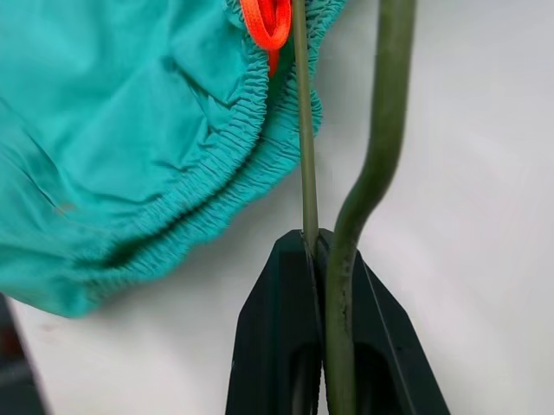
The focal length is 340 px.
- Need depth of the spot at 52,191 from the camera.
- 127mm
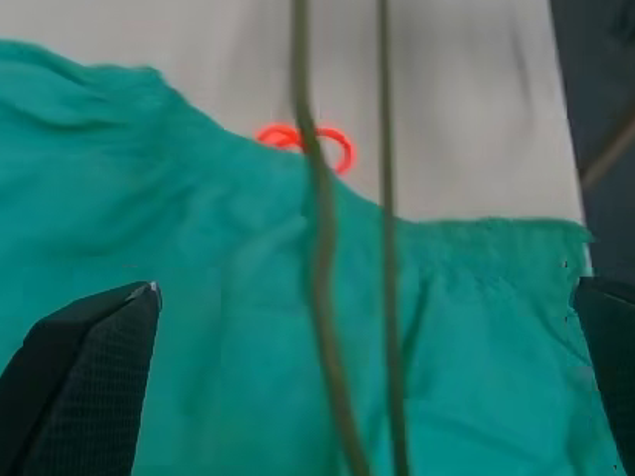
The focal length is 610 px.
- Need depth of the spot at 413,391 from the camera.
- 212mm
